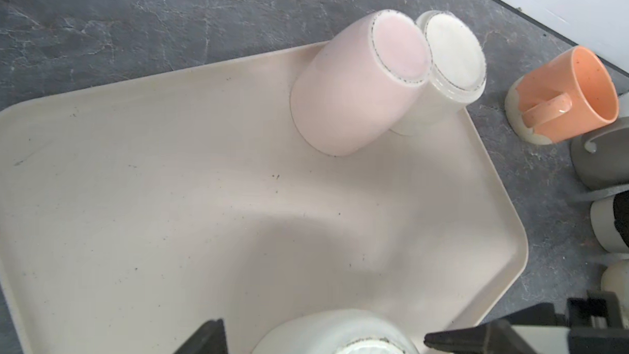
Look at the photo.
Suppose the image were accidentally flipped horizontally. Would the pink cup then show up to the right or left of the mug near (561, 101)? right
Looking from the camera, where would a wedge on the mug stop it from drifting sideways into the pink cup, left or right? left
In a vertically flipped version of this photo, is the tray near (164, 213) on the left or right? left
